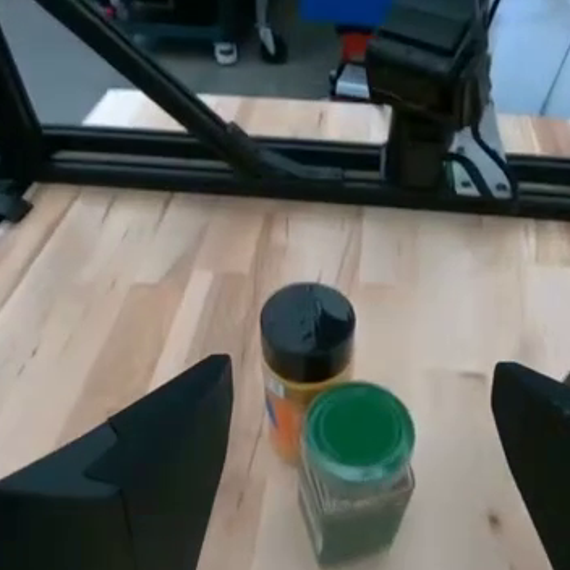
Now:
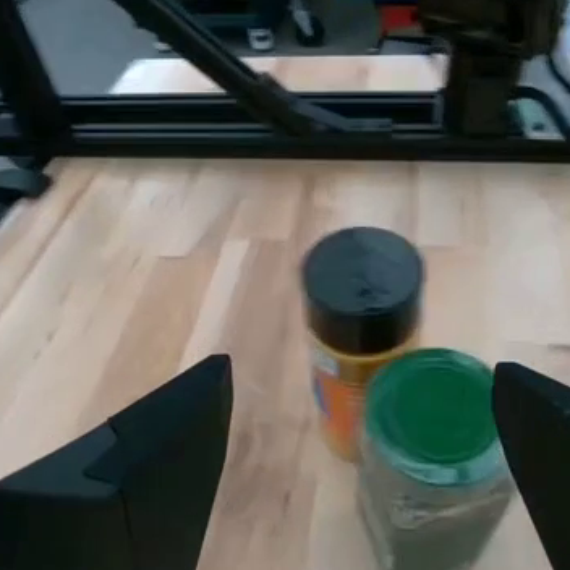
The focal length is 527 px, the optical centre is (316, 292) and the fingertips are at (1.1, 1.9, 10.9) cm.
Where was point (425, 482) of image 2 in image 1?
[346, 480]
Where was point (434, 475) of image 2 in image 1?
[352, 475]
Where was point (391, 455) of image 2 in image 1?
[322, 461]
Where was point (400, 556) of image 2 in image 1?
[327, 536]
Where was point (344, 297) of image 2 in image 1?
[291, 338]
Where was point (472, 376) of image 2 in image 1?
[385, 403]
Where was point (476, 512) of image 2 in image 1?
[384, 502]
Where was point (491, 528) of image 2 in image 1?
[400, 515]
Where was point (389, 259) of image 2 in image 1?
[329, 311]
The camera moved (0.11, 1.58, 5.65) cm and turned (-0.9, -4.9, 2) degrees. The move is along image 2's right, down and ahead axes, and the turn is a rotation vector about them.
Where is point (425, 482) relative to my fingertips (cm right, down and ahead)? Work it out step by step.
Same point in image 1: (346, 480)
Lens distortion: small
Corrected for the turn = (346, 480) rotated by (0.9, 4.9, -2) degrees = (398, 470)
Disparity in x = 398 - 425 = -27 px
Pixels from centre = 398 - 316 = 82 px
Depth = (focal length * move right - pixels from centre * move ahead) / disparity = (527 * 0.11 - 82 * 5.65) / (-27) = (57.97 - 463.3) / (-27) = -405.33 / (-27) = 15.0 cm
Right of the camera = (x - centre x) * depth / focal length = (425 - 316) * 15.0 / 527 = 3.1 cm
Down from the camera = (y - centre y) * depth / focal length = (482 - 292) * 15.0 / 527 = 5.4 cm
Offset = (right, down, depth) - fingertips = (3.1, 5.4, 15.0) - (1.1, 1.9, 10.9) = (2.0, 3.5, 4.1) cm
Would the fingertips close on that exact spot? no
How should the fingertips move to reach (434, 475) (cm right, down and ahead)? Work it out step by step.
Same point in image 1: (352, 475)
Lens distortion: small
Corrected for the turn = (352, 475) rotated by (0.9, 4.9, -2) degrees = (404, 465)
Disparity in x = 404 - 434 = -30 px
Pixels from centre = 404 - 316 = 88 px
Depth = (focal length * move right - pixels from centre * move ahead) / disparity = (527 * 0.11 - 88 * 5.65) / (-30) = (57.97 - 497.2) / (-30) = -439.23 / (-30) = 14.6 cm
Right of the camera = (x - centre x) * depth / focal length = (434 - 316) * 14.6 / 527 = 3.3 cm
Down from the camera = (y - centre y) * depth / focal length = (475 - 292) * 14.6 / 527 = 5.1 cm
Offset = (right, down, depth) - fingertips = (3.3, 5.1, 14.6) - (1.1, 1.9, 10.9) = (2.2, 3.2, 3.7) cm
Would the fingertips close on that exact spot? no
